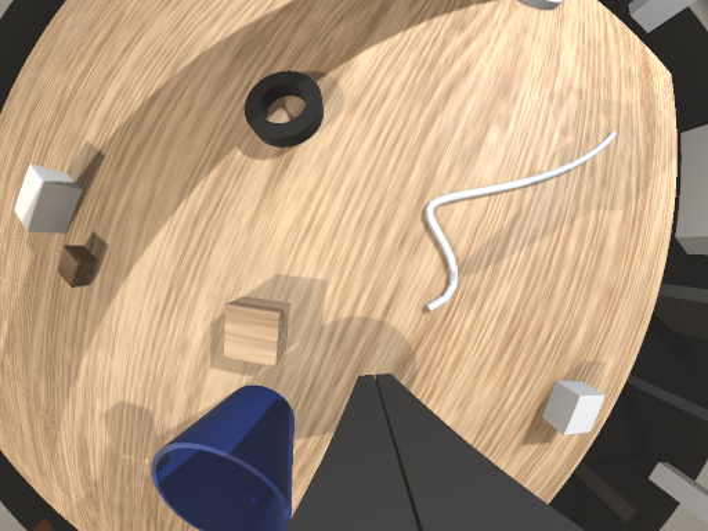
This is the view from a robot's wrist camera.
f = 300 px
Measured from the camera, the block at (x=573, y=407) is 179 mm away.
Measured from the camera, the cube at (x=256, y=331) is 169 mm away.
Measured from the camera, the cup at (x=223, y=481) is 153 mm away.
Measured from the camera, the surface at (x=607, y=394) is 216 mm away.
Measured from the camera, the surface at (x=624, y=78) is 202 mm away.
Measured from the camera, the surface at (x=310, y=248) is 202 mm away.
